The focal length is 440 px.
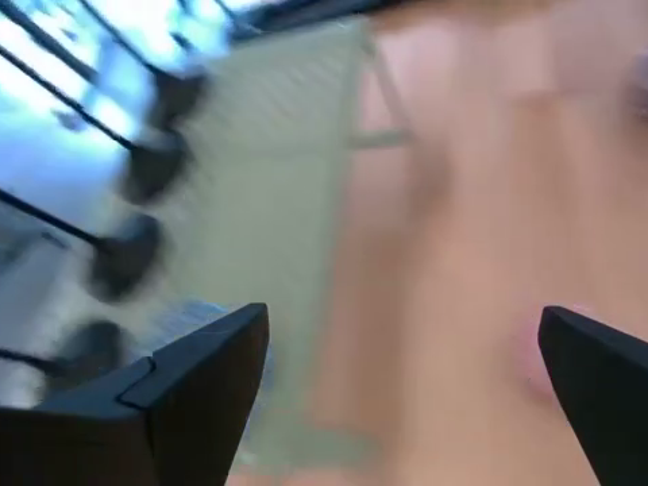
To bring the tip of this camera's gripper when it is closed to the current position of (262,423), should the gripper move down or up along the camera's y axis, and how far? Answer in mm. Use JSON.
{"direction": "down", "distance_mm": 71}

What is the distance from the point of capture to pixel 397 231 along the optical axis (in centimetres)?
39.5

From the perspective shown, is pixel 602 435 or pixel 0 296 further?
pixel 0 296

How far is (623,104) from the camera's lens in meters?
0.349

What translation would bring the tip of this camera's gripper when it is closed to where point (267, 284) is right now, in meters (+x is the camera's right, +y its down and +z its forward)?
(-0.052, 0.004, 0.151)

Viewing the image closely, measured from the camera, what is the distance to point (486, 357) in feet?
1.029

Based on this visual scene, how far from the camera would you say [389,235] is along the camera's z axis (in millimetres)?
396

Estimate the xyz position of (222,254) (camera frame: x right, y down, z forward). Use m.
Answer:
(-0.065, 0.007, 0.287)

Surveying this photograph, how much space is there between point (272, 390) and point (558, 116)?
334 millimetres

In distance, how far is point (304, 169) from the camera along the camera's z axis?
28.8 cm

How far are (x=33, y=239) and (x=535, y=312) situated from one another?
2450mm

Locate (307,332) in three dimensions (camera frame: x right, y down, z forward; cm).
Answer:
(-0.8, 4.8, 23.3)

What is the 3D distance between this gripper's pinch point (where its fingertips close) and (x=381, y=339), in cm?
25.7

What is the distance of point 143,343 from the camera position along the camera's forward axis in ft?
0.925

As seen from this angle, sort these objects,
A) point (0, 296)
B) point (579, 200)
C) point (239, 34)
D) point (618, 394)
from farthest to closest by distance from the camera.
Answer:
point (0, 296)
point (239, 34)
point (579, 200)
point (618, 394)

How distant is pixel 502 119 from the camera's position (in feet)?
1.298

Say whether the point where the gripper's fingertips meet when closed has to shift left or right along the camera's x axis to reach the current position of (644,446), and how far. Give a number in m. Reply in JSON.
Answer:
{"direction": "right", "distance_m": 0.033}

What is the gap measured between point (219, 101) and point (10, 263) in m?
2.307

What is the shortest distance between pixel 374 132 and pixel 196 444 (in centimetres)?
41.9

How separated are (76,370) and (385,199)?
0.278 m

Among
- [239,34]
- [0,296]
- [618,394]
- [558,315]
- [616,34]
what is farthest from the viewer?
[0,296]

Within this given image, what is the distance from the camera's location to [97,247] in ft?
1.003

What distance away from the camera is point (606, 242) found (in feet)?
1.015

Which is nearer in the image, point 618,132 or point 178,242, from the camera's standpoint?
point 178,242

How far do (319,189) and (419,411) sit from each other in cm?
18.0

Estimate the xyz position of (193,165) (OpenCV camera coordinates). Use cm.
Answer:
(-9.8, -5.9, 34.1)

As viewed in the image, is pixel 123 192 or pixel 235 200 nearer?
pixel 235 200
